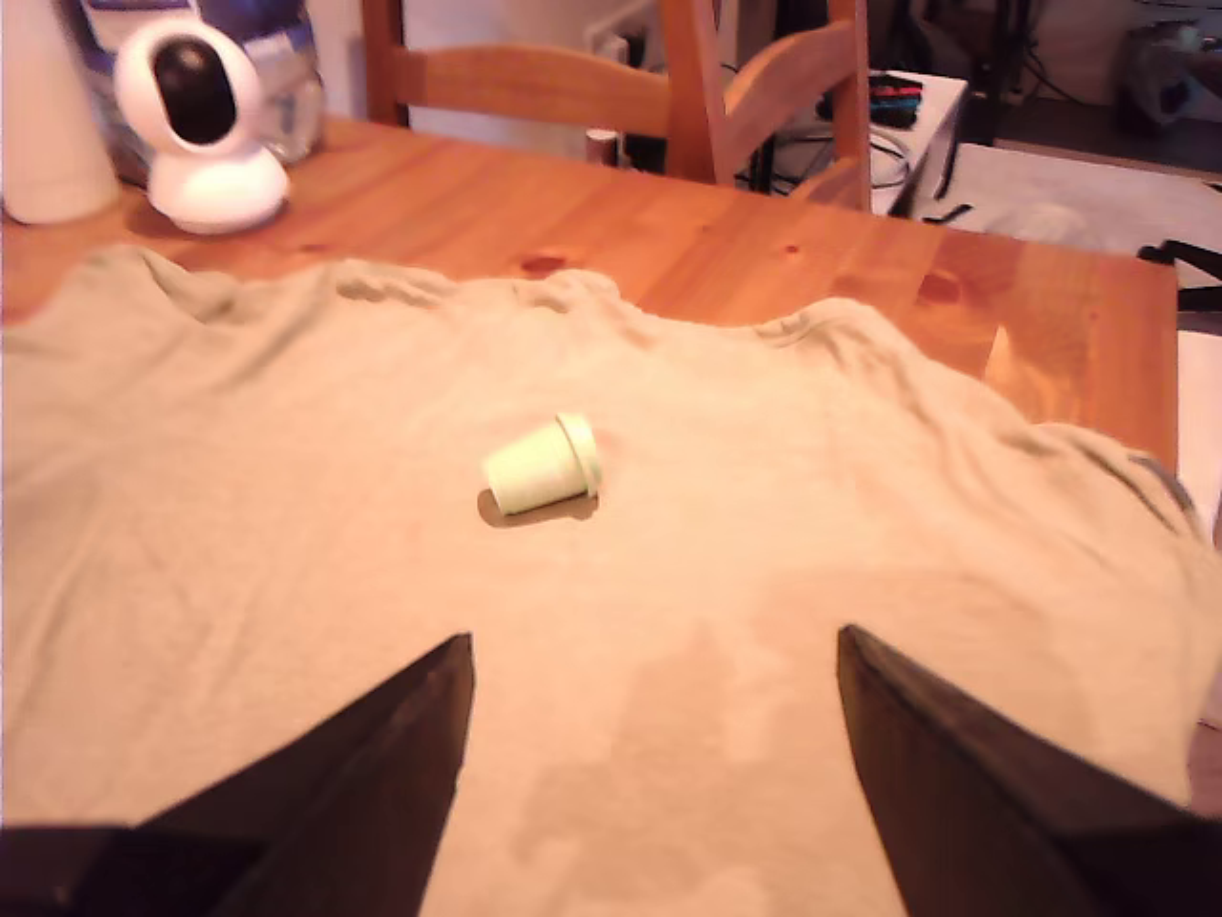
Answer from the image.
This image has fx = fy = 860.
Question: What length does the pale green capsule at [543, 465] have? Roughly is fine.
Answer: 4 centimeters

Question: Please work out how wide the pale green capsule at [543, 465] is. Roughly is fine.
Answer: 3 centimeters

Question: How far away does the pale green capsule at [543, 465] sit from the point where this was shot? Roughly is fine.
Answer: 33 centimeters

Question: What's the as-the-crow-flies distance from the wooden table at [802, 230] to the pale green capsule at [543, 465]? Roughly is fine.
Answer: 30 centimeters

